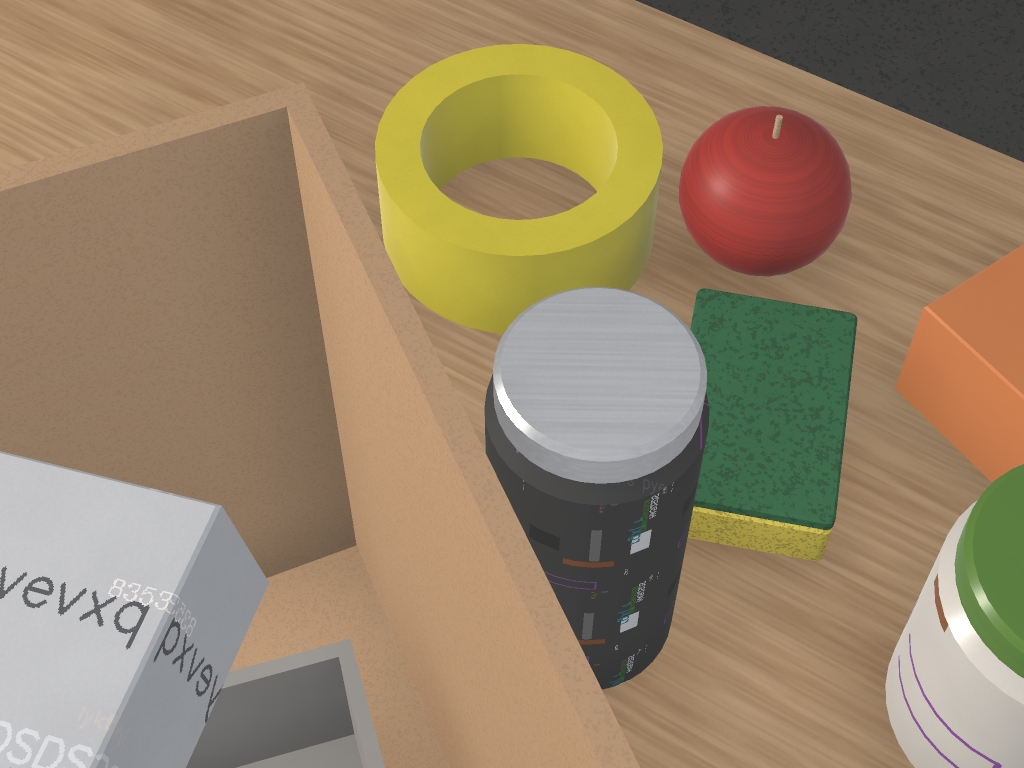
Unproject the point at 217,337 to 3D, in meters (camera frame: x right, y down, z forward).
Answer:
(-0.082, -0.013, 0.441)

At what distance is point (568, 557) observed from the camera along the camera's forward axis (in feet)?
1.486

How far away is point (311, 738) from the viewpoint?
20.11 inches

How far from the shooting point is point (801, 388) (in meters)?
0.569

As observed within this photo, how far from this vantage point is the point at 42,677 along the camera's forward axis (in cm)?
31.2

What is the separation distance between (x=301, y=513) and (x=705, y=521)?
0.139 meters

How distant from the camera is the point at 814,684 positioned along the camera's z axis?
535mm

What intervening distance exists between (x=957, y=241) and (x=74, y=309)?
0.379m

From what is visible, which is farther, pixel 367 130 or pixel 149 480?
pixel 367 130

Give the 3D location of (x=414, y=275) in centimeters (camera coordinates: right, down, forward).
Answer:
(-3.8, -4.2, 61.6)

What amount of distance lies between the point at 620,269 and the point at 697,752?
189 millimetres

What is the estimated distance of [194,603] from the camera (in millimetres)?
326

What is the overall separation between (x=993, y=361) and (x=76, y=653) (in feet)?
1.143

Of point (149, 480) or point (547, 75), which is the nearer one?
point (149, 480)

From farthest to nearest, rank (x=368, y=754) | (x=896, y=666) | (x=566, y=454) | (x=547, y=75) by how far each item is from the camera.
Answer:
(x=547, y=75)
(x=896, y=666)
(x=368, y=754)
(x=566, y=454)

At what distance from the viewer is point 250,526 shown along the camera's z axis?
524 millimetres

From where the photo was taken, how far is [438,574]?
0.400 m
